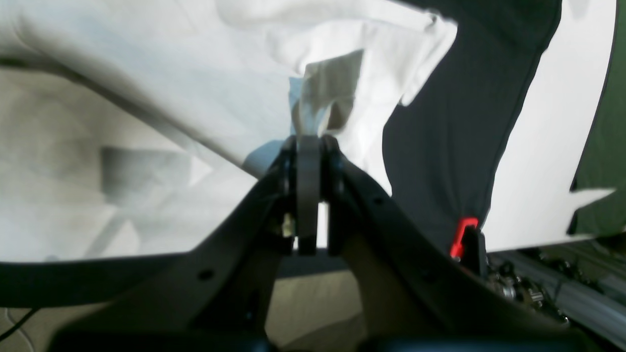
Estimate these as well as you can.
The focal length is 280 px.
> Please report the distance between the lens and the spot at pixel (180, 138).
~18.0 cm
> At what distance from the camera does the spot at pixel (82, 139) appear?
~15.6 cm
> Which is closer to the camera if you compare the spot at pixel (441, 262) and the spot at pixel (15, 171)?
the spot at pixel (441, 262)
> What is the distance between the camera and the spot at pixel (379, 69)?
~21.6 cm
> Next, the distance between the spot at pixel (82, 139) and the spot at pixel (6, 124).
~3.1 cm
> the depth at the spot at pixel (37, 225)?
~15.8 cm
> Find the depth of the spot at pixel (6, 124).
~14.0 cm
